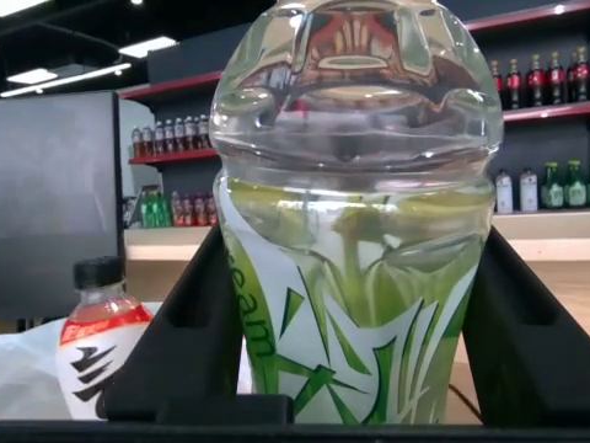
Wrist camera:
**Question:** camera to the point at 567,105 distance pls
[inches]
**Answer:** about 58.6 in

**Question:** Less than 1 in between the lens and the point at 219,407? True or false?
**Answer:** false

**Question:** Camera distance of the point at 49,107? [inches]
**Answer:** about 20.4 in

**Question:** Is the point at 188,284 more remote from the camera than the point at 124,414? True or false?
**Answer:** true

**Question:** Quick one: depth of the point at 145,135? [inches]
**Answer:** about 82.4 in

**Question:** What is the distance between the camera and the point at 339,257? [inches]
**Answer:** about 3.2 in

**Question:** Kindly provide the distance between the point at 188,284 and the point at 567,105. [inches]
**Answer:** about 72.3 in

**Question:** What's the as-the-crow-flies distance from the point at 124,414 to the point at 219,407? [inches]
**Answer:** about 0.6 in

